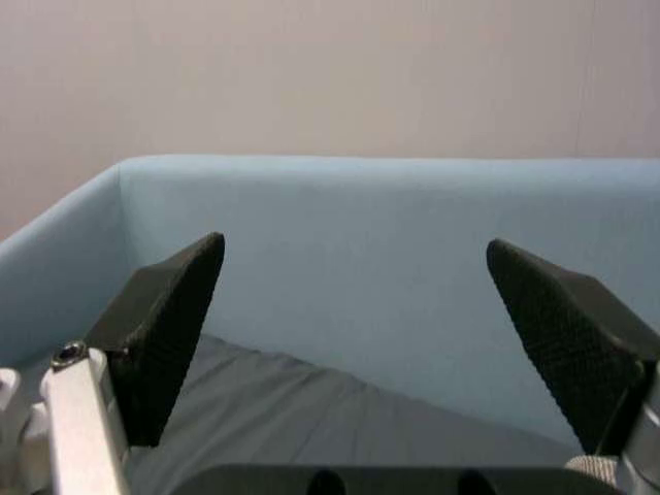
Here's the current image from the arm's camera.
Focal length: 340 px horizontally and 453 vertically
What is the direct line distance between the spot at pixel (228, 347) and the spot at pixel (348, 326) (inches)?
11.3 in
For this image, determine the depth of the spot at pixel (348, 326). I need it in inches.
23.5 in
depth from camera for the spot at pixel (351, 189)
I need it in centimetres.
54.3 cm
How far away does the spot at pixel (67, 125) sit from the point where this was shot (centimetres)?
103.3 cm
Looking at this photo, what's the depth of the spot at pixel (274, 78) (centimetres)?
76.2 cm
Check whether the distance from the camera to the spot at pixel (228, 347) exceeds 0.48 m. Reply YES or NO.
YES
